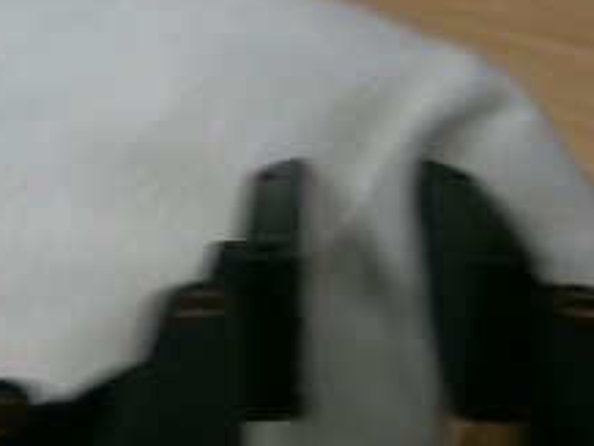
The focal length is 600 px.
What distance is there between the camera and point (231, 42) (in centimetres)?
13.9

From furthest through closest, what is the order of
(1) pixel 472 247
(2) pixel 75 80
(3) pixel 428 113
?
(2) pixel 75 80 → (3) pixel 428 113 → (1) pixel 472 247

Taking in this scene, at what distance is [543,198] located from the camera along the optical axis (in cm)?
13.1

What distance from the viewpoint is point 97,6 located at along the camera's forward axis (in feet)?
0.52

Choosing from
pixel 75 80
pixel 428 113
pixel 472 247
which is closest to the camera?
pixel 472 247

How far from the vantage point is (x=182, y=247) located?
0.12m

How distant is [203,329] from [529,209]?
0.09 meters

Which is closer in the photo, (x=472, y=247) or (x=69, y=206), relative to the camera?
(x=472, y=247)

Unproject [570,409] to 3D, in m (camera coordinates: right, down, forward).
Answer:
(0.026, 0.017, 0.056)

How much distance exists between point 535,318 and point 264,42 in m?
0.09

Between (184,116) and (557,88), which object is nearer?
(184,116)

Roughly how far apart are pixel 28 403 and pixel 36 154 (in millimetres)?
102

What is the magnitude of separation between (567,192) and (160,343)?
0.336 ft

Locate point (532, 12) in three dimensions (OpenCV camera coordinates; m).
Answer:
(0.085, -0.077, 0.210)

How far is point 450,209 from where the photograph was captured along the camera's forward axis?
3.46 inches

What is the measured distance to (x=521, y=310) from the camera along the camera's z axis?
77 millimetres

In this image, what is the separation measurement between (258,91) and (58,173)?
54 millimetres

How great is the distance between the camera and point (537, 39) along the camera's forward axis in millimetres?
204

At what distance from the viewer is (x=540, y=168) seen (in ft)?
0.43

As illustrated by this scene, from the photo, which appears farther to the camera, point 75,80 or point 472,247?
point 75,80

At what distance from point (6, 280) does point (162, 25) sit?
7.2 cm

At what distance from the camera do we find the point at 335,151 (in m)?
0.11

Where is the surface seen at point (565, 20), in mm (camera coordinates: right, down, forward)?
(95, -72, 205)
